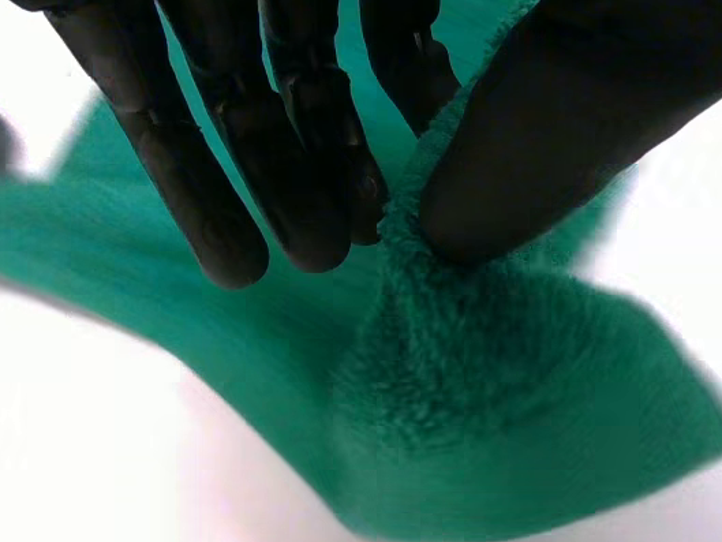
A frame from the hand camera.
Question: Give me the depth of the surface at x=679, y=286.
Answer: about 241 millimeters

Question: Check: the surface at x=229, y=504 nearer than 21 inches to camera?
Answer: yep

